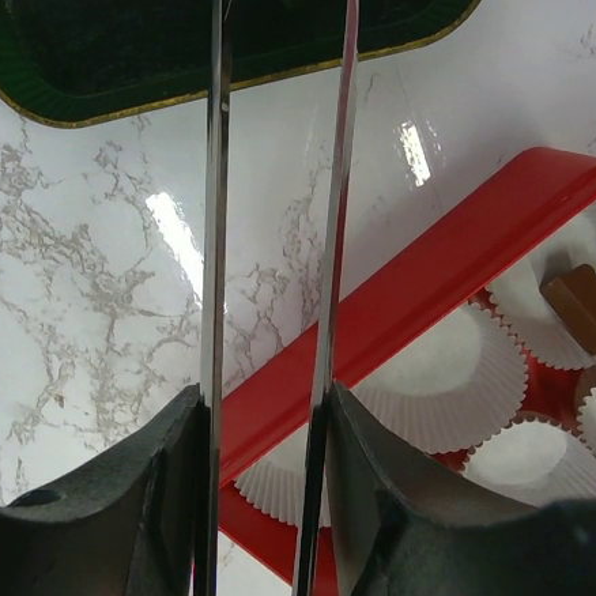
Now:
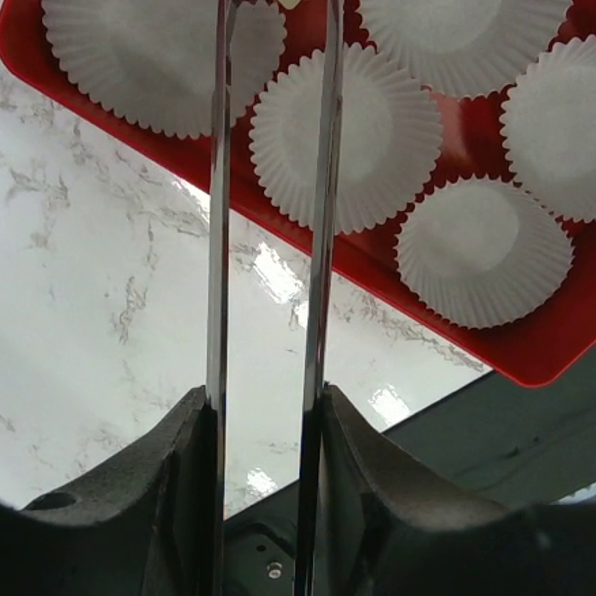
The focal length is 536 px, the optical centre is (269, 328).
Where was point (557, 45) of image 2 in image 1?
hidden
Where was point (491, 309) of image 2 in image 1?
out of view
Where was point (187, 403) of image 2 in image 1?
on the gripper
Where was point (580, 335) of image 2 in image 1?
out of view
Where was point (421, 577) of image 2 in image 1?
on the gripper
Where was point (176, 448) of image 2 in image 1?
on the gripper
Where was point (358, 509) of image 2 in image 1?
on the gripper
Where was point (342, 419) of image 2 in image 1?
on the gripper
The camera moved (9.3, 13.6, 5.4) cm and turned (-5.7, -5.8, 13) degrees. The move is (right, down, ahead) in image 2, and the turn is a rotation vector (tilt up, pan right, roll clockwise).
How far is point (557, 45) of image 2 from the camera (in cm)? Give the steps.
In image 1: hidden, so can't triangulate
Depth by eye: about 19.5 cm
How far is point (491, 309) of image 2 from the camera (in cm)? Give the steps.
In image 1: out of view, so can't triangulate
Depth by eye: about 24.4 cm
